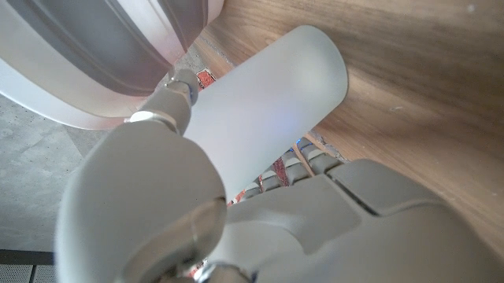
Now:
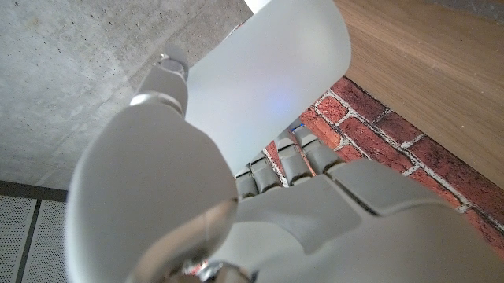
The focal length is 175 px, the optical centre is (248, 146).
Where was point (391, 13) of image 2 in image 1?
hidden
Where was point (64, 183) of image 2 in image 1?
out of view
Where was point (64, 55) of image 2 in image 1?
out of view
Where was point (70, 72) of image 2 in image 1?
out of view
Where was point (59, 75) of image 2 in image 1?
out of view
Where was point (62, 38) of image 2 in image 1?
out of view
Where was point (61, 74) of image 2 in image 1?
out of view
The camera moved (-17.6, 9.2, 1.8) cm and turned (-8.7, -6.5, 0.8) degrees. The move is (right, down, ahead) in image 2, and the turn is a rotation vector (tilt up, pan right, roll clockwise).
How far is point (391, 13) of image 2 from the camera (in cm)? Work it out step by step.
Match in image 1: hidden, so can't triangulate
Depth ~ 31.2 cm
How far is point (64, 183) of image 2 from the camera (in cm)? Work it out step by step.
Match in image 1: out of view, so can't triangulate
Depth ~ 109.9 cm
